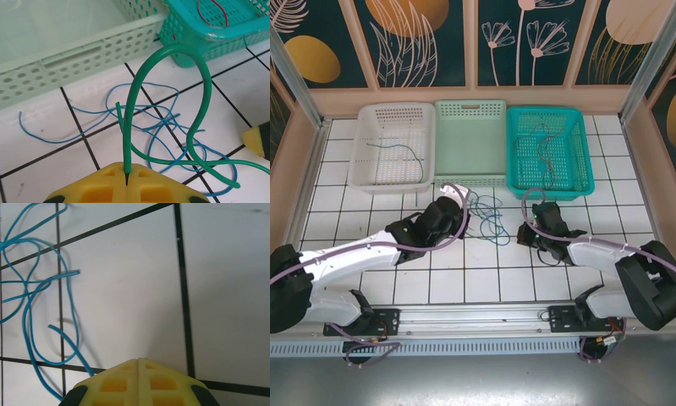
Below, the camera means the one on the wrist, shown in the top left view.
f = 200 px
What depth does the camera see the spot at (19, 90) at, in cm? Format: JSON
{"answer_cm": 22.9}

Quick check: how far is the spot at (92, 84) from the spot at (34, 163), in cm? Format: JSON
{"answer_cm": 12.2}

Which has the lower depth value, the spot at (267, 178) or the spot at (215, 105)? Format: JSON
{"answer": "spot at (267, 178)"}

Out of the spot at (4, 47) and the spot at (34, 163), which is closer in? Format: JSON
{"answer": "spot at (34, 163)"}

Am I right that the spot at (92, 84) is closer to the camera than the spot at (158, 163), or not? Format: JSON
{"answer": false}

